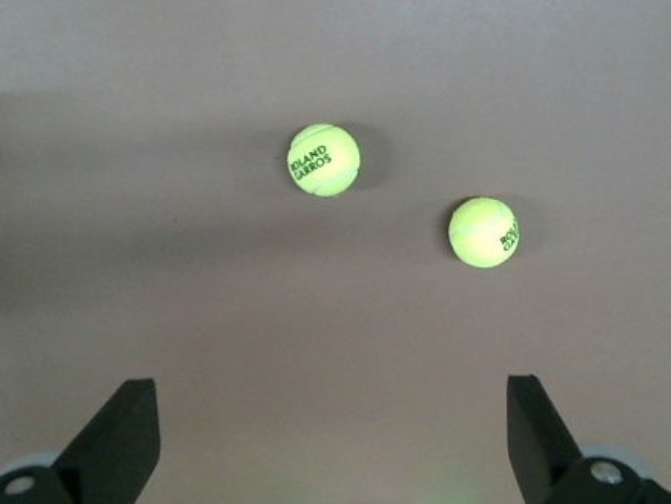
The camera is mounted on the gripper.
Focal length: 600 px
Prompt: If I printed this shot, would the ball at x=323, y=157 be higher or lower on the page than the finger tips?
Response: higher

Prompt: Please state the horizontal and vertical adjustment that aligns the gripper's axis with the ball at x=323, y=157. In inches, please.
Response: left: 1.2 in / up: 1.1 in

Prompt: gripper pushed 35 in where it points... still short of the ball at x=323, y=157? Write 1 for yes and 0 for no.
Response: 0

